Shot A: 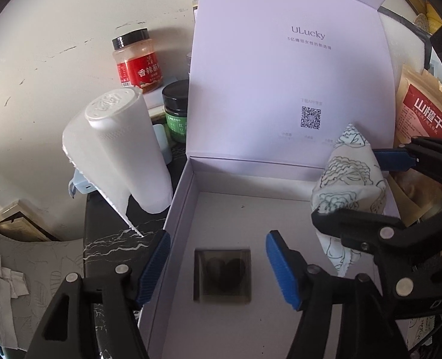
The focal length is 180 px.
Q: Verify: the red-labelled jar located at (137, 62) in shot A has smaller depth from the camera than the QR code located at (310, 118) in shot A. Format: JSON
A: {"value": false}
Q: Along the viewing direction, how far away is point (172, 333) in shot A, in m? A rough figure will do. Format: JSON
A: {"value_m": 0.12}
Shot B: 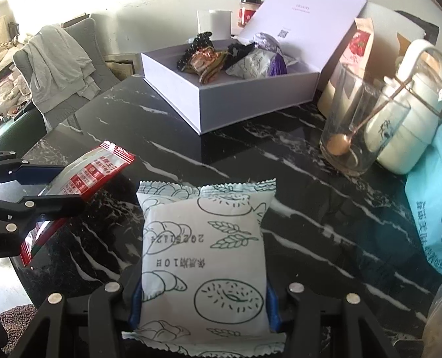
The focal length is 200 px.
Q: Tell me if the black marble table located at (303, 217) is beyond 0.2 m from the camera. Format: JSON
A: {"value": false}
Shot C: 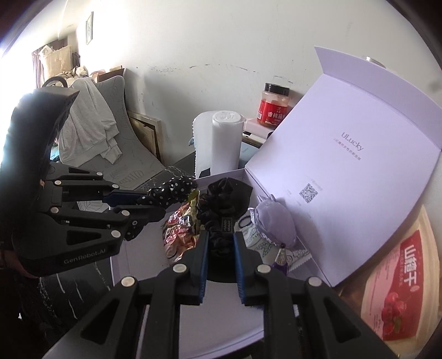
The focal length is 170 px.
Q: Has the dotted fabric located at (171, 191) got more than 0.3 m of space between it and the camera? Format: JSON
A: {"value": false}
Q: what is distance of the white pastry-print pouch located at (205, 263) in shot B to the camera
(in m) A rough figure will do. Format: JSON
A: {"value_m": 0.08}
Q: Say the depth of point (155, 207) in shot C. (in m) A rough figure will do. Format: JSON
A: {"value_m": 0.16}
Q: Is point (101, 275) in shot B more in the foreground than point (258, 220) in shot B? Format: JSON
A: {"value": false}
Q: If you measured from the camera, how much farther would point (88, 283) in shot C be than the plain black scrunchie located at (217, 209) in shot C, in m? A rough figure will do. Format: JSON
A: {"value_m": 0.04}
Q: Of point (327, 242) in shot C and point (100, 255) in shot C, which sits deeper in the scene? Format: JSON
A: {"value": "point (327, 242) in shot C"}
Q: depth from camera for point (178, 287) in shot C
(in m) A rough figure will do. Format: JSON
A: {"value_m": 0.07}
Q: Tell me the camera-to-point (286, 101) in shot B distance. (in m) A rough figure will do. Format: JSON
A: {"value_m": 0.28}
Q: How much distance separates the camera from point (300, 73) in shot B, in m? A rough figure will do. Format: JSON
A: {"value_m": 0.25}
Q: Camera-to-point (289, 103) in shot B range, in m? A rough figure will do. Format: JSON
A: {"value_m": 0.29}
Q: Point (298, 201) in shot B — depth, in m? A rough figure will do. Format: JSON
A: {"value_m": 0.18}
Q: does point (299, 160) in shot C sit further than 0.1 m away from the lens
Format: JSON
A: {"value": true}
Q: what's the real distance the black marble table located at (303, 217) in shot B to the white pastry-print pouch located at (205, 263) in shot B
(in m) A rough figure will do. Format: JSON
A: {"value_m": 0.12}
